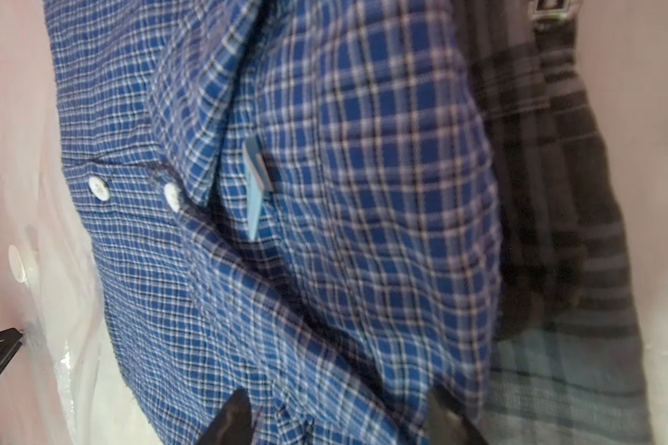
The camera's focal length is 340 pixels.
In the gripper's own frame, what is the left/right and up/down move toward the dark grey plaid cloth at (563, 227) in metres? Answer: 0.063 m to the right, 0.042 m up
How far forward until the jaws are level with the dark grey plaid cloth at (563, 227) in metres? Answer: 0.022 m
